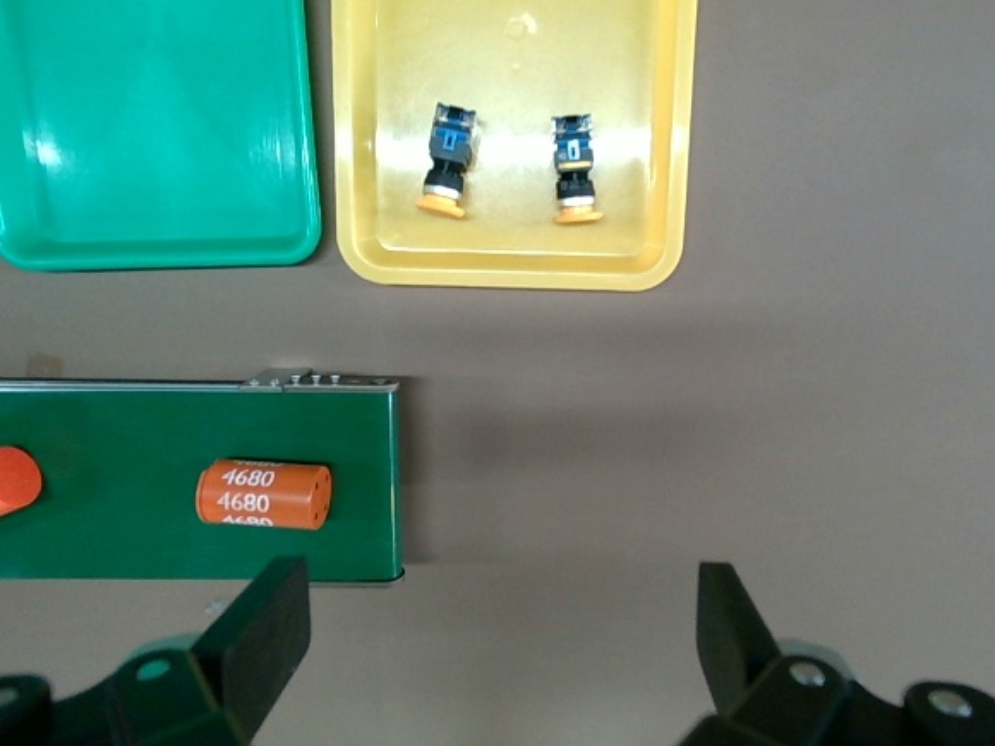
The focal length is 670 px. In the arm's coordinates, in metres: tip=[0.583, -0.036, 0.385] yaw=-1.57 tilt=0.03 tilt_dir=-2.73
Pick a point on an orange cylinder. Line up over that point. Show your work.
Orange cylinder: pixel (246, 493)
Where the gripper would land: (530, 343)
Gap right in the image ≈ -0.202 m
Gap up in the image ≈ -0.091 m
Image right, in the arm's axes = (cos(yaw), sin(yaw)) = (cos(-1.57), sin(-1.57)) = (0.001, -1.000)
Image up, in the arm's axes = (-sin(yaw), cos(yaw)) = (1.000, 0.001)
Move = gap right × image right + gap up × image up = -0.202 × (0.001, -1.000) + (-0.091) × (1.000, 0.001) = (-0.091, 0.202) m
Target = tip + move = (0.583, -0.036) + (-0.091, 0.202) = (0.492, 0.166) m
Distance to move = √((-0.091)² + 0.202²) = 0.222 m
Lined up already (within 0.02 m)? 0.222 ≥ 0.02, so no
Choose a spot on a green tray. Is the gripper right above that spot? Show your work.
Green tray: pixel (124, 450)
Where the gripper would land: (530, 343)
Gap right in the image ≈ -0.302 m
Gap up in the image ≈ -0.066 m
Image right, in the arm's axes = (cos(yaw), sin(yaw)) = (cos(-1.57), sin(-1.57)) = (0.001, -1.000)
Image up, in the arm's axes = (-sin(yaw), cos(yaw)) = (1.000, 0.001)
Move = gap right × image right + gap up × image up = -0.302 × (0.001, -1.000) + (-0.066) × (1.000, 0.001) = (-0.066, 0.302) m
Target = tip + move = (0.583, -0.036) + (-0.066, 0.302) = (0.517, 0.266) m
Distance to move = √((-0.066)² + 0.302²) = 0.309 m
Lined up (within 0.02 m)? 0.309 ≥ 0.02, so no
